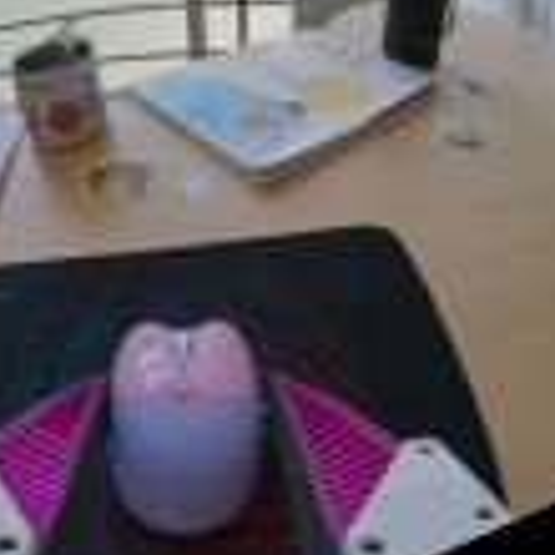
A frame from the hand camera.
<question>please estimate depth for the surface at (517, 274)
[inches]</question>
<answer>11.1</answer>
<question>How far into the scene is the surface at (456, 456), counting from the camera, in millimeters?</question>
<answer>199</answer>
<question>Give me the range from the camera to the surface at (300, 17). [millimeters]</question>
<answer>1035</answer>
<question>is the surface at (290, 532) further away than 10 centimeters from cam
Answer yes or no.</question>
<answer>Yes</answer>
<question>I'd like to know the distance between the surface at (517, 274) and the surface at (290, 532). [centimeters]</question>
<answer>22.6</answer>
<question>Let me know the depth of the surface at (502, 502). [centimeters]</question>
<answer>17.9</answer>
